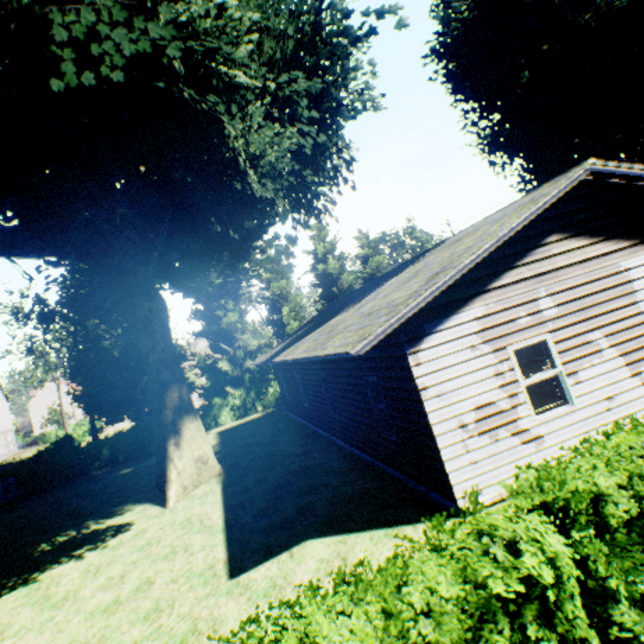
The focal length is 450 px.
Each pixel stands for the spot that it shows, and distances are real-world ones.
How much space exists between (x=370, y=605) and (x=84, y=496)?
21.6 m

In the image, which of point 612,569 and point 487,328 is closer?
point 612,569

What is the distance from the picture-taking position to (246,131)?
11.2 metres

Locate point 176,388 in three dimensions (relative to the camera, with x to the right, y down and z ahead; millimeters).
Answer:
(-5694, 2532, 16996)

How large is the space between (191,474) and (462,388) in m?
11.3

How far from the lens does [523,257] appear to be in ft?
32.7

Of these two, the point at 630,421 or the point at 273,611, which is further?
the point at 273,611

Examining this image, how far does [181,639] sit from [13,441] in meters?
67.3

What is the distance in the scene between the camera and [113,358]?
34619 millimetres

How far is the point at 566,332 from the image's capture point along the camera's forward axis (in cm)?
1001

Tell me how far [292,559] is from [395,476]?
141 inches

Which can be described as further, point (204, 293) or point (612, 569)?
point (204, 293)

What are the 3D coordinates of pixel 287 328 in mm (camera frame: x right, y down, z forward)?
(-2919, 423, 36108)

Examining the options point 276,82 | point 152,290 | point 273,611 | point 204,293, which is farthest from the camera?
point 204,293

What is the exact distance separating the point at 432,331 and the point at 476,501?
14.2ft

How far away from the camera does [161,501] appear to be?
1626cm

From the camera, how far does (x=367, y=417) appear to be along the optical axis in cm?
1279

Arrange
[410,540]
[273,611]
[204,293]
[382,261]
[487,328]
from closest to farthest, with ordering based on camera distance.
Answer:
[410,540] → [273,611] → [487,328] → [204,293] → [382,261]

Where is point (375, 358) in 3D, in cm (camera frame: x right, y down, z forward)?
(120, 83, 1079)

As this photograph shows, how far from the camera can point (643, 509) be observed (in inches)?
188

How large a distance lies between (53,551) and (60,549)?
293 millimetres

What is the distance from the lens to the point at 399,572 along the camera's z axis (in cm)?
442

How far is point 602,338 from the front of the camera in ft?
33.5
